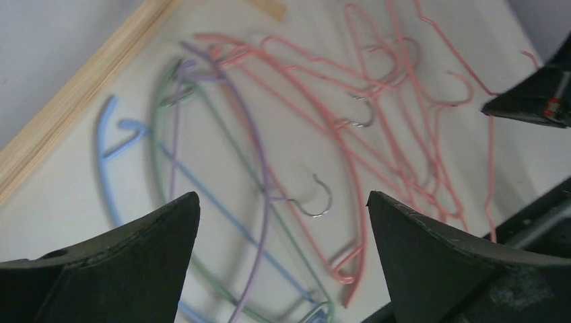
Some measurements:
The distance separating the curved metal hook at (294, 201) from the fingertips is 24.5 cm.
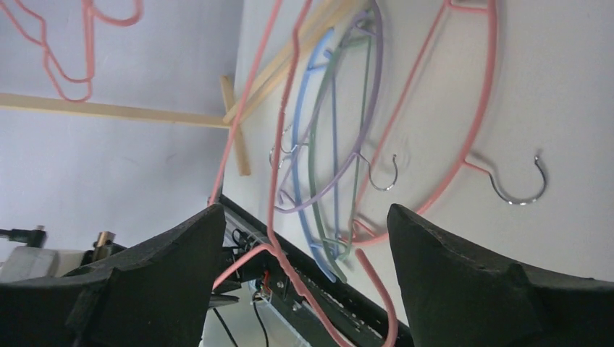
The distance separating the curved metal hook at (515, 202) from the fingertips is 28.2 cm.
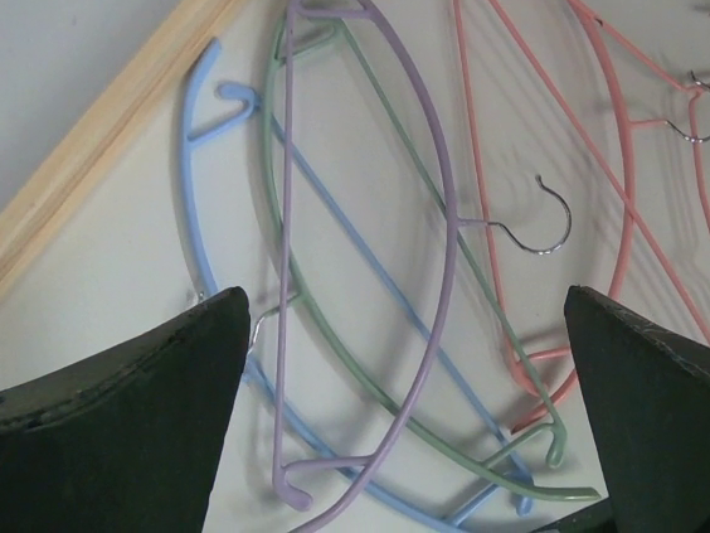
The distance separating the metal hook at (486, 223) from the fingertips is 25.6 cm.
